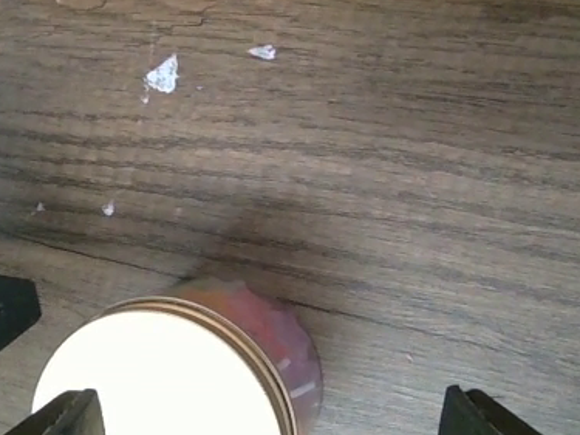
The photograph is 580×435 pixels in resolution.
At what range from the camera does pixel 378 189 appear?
0.222 meters

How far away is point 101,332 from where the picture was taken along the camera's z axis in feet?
0.573

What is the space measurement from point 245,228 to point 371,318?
5.9 centimetres

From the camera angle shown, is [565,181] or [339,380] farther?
[339,380]

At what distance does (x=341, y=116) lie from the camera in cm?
22.3

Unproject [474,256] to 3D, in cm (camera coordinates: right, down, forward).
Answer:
(6.4, 1.3, 21.5)

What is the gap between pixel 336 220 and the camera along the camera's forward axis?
226 mm

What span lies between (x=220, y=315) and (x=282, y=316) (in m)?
0.041

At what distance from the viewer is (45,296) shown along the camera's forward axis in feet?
0.849

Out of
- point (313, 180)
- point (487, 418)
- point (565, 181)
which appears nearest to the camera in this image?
point (487, 418)

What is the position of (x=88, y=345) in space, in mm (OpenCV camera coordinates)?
(-59, 38, 176)

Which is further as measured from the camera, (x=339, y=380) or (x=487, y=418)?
(x=339, y=380)

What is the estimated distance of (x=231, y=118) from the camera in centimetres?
23.3

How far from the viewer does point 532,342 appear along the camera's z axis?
0.695ft

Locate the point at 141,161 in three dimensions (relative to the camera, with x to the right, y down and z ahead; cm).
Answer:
(-6.1, -2.3, 24.4)

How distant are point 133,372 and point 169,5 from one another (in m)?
0.144

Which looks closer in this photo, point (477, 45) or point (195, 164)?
point (477, 45)

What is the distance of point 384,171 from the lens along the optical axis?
8.68 inches

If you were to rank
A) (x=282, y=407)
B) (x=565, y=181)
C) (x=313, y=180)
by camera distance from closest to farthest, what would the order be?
(x=282, y=407) → (x=565, y=181) → (x=313, y=180)

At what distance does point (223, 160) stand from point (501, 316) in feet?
0.383

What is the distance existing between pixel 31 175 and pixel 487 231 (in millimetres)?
188

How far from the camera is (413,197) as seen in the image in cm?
21.9

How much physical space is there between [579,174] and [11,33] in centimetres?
23.3
